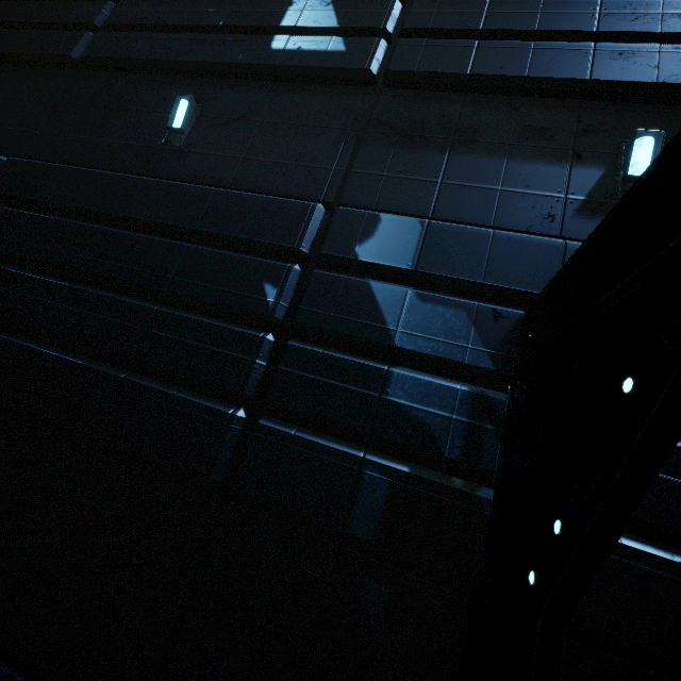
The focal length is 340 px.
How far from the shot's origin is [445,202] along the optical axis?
14.4ft

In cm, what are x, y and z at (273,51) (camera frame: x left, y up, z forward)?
(109, 476, 561)

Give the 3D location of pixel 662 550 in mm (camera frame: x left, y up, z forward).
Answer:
(-2646, -1727, 2799)

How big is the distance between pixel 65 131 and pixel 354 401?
23.8 ft

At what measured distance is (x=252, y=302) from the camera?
4.13 metres

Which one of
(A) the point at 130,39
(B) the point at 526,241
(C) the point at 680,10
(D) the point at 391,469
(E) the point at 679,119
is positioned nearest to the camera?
(D) the point at 391,469

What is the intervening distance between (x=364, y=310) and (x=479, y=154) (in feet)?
9.03

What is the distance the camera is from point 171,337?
4.15 meters

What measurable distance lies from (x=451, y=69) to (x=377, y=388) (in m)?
4.70

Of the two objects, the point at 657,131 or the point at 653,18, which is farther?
the point at 653,18

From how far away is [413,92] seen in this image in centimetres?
511

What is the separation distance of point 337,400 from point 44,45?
940 centimetres

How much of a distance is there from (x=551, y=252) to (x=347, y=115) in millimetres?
3604

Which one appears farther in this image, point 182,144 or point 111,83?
point 111,83

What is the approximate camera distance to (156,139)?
5688mm

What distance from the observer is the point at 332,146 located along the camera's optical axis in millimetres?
5020

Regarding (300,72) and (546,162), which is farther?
(300,72)

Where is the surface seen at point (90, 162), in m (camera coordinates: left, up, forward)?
(4.23, 3.02, 5.77)

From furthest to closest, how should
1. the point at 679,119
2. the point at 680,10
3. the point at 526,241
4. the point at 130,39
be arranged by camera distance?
the point at 130,39 → the point at 680,10 → the point at 679,119 → the point at 526,241

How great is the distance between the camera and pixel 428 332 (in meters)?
3.66

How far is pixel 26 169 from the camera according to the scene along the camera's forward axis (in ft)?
18.5

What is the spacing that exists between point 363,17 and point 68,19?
628cm

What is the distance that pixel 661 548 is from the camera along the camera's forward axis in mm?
2814
